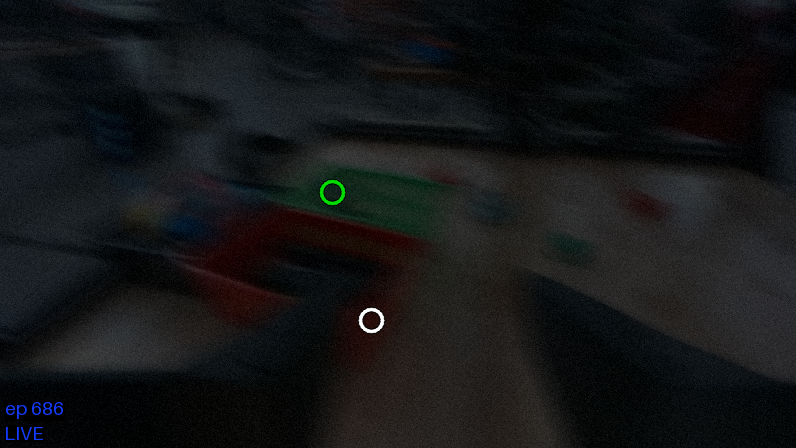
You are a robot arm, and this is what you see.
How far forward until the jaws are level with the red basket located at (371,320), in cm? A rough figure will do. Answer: Around 15 centimeters to go.
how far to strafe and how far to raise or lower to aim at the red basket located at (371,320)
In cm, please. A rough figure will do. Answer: 3 centimeters left and 11 centimeters down to line up with the red basket located at (371,320).
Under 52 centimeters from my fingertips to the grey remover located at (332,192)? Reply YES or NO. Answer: YES
